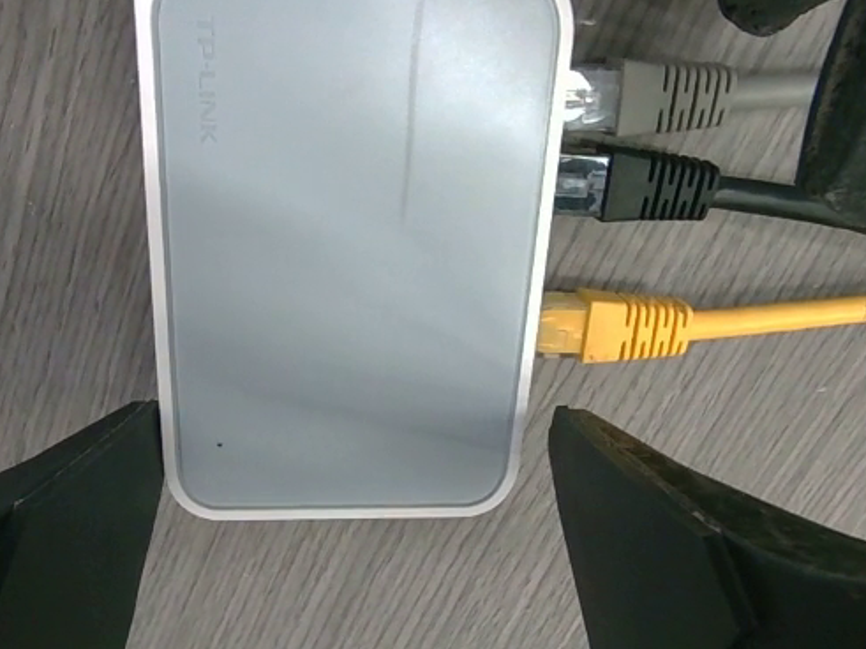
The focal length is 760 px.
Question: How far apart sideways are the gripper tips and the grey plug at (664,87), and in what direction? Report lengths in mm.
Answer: right: 57

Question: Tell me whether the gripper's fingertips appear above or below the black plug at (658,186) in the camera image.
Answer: below

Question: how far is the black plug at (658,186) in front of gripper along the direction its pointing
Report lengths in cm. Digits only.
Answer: 2.9

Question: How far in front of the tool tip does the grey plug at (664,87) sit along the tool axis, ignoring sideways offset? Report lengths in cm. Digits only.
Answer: 3.9

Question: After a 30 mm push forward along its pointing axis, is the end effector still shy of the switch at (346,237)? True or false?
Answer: false

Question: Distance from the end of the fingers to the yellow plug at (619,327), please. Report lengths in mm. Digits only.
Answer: 55

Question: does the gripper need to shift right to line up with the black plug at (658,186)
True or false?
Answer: true

